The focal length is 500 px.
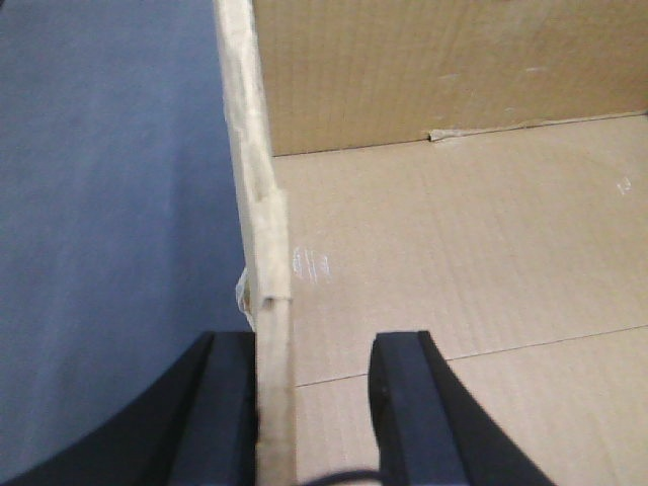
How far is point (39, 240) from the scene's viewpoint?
1.472 feet

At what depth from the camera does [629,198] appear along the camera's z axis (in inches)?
13.25

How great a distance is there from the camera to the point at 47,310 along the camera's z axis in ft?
1.352

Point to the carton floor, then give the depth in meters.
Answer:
(456, 254), 0.312 meters

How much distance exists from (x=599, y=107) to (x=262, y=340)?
0.351 metres

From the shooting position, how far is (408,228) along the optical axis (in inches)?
12.71

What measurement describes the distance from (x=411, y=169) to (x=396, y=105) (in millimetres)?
50

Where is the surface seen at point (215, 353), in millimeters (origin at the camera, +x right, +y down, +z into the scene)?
(-19, 25, 95)

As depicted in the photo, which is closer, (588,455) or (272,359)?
(272,359)

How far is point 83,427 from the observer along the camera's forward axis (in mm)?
358

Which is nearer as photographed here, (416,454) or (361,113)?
(416,454)

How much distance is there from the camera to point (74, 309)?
41.3 centimetres

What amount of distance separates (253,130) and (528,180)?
28.7cm

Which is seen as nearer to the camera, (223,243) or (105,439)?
(105,439)

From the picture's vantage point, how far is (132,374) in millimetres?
376

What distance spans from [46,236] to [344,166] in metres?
0.288

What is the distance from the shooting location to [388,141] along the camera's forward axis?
1.137 feet

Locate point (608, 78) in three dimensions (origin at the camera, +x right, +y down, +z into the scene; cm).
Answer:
(18.6, -9.2, 32.1)
